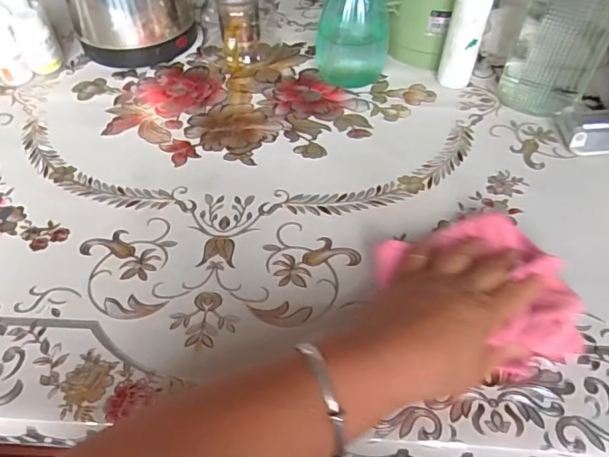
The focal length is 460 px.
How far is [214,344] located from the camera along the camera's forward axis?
13.30 inches

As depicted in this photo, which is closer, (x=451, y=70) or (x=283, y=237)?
(x=283, y=237)

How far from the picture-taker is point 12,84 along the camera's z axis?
1.841 feet

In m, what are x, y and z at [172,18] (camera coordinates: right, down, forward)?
(-0.165, -0.259, 0.588)

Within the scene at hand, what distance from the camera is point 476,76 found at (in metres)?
0.566

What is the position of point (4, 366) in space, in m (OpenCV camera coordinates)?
(-0.220, 0.101, 0.324)

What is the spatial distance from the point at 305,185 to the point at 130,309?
19.7 centimetres

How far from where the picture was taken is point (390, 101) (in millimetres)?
539

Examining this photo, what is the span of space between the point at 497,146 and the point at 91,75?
18.94 inches

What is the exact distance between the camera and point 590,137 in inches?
18.45

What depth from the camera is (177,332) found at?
1.127 ft

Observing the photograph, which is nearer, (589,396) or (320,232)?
(589,396)

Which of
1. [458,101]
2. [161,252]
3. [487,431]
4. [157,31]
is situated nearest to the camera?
[487,431]

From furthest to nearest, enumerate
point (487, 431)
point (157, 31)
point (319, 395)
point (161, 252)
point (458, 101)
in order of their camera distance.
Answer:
point (157, 31)
point (458, 101)
point (161, 252)
point (487, 431)
point (319, 395)

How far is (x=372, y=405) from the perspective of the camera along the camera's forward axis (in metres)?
0.255

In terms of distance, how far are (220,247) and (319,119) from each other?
0.661 ft

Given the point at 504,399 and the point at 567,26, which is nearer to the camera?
the point at 504,399

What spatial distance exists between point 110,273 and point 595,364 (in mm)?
378

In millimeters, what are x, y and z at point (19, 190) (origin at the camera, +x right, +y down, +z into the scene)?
(-278, -36, 446)

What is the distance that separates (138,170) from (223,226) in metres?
0.119

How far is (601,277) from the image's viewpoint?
386mm

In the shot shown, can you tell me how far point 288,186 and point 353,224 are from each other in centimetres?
7.7

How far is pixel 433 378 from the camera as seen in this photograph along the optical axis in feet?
0.885
